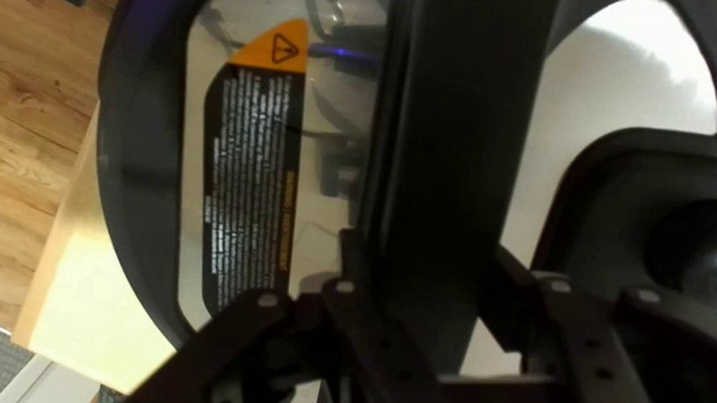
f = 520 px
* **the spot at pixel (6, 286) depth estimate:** 1.46 m
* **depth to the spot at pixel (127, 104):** 0.19 m
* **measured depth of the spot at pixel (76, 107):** 1.26 m
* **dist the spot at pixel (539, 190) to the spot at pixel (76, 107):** 1.34 m
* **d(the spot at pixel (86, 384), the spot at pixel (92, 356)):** 0.91 m
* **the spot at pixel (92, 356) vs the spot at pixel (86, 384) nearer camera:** the spot at pixel (92, 356)
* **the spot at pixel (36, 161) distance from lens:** 1.32 m
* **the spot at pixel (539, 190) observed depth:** 0.19 m
